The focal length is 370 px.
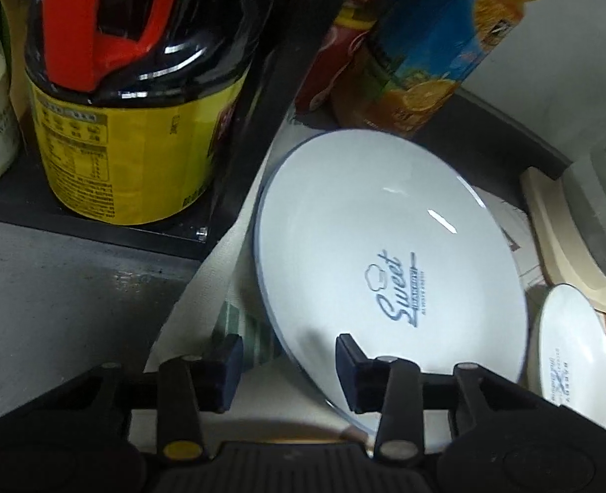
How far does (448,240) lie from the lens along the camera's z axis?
0.874 feet

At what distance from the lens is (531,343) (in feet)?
0.80

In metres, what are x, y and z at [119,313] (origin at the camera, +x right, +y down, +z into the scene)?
(-0.092, 0.033, 0.168)

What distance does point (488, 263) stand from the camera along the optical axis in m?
0.26

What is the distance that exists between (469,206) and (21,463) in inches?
11.45

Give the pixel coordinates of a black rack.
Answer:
(249, 89)

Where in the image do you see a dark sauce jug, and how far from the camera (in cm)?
[131, 72], 10.1 cm

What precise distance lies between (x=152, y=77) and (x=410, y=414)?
0.396ft

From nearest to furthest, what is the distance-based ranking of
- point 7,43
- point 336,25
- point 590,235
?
point 7,43
point 336,25
point 590,235

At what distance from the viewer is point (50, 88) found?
9.6cm

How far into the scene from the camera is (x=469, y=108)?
332 millimetres

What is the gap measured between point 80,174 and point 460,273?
0.25 meters

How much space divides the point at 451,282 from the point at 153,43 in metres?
0.24

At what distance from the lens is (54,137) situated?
11.3 centimetres

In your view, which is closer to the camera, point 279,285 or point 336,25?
point 279,285

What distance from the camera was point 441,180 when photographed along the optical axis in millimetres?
261

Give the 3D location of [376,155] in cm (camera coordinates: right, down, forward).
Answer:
(5.0, -6.2, 24.4)

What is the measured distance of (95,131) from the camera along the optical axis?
109 mm

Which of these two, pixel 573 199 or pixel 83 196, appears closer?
pixel 83 196
